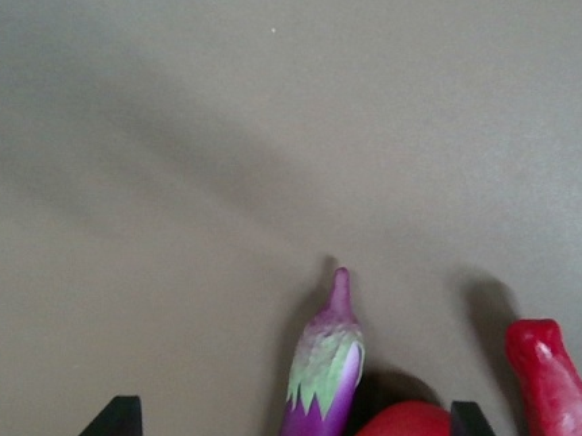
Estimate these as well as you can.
Q: What depth would a depth sensor at the camera report for the spot at <515, 227>? A rough figure will do. Write numbers in words.
A: Twenty-seven centimetres
Q: What's the camera depth reading for the spot at <547, 7>? A rough figure will do. Write numbers in words.
A: Twenty-five centimetres
Q: What's the range from the camera to the spot at <434, 257>? A rough figure will do. Write numbers in words.
A: Twenty-eight centimetres
Q: Give the depth of the spot at <103, 93> relative to the camera. A rough figure will do. Write numbers in words.
A: Twenty-seven centimetres
